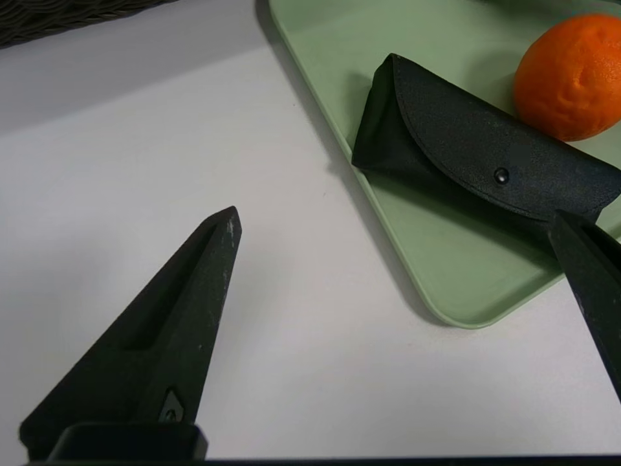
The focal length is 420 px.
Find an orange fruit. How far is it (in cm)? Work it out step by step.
Location: (581, 75)
Endpoints: (544, 33), (617, 121)
Size in the image = √((617 − 544)² + (121 − 33)²) = 114 px
True size ≈ 7.0 cm
Distance from the camera = focal length × true size ÷ size in the image = 420 × 7.0 ÷ 114 = 25.8 cm
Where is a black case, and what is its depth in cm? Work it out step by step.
Location: (440, 141)
Endpoints: (460, 207), (508, 114)
Size in the image = √((508 − 460)² + (207 − 114)²) = 105 px
True size ≈ 6.3 cm
Distance from the camera = focal length × true size ÷ size in the image = 420 × 6.3 ÷ 105 = 25.2 cm
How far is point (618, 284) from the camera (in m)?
0.09
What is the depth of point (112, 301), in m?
0.22
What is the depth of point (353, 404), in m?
0.24
